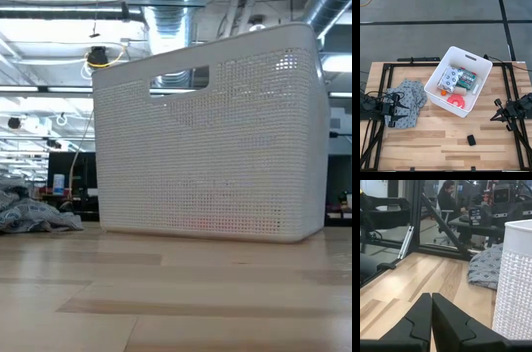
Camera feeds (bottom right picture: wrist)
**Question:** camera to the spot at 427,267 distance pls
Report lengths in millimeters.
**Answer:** Estimated at 675mm.

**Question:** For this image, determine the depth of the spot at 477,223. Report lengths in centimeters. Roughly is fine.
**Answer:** I'd estimate 63cm.

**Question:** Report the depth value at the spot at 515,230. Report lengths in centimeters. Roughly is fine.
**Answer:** Roughly 22cm from the viewpoint.

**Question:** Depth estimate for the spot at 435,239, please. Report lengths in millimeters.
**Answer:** It's about 827mm away.

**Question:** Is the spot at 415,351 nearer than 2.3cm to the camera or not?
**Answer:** no

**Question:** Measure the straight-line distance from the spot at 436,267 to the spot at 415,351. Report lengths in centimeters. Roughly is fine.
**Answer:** Approximately 65cm.

